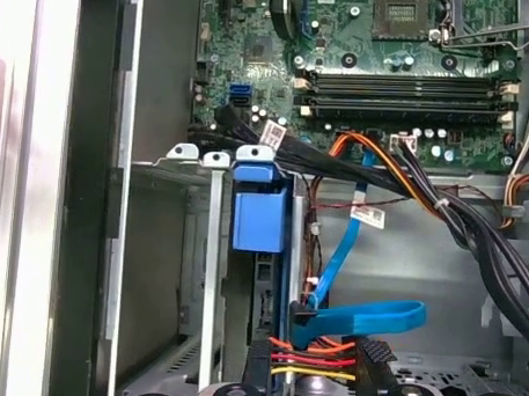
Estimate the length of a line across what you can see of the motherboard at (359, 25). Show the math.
Physical size ≈ 24.9 cm
Edges: (202, 12), (522, 40)
Size in pixels = √((522 − 202)² + (40 − 12)²) = 321 px
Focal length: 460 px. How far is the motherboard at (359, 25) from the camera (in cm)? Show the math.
Depth = focal length × physical size ÷ size in pixels = 460 × 24.9 ÷ 321 = 35.7 cm
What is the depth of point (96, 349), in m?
0.20
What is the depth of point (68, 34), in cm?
40.7
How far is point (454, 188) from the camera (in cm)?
34.8
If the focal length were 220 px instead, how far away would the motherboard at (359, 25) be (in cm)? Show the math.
Depth = focal length × physical size ÷ size in pixels = 220 × 24.9 ÷ 321 = 17.1 cm
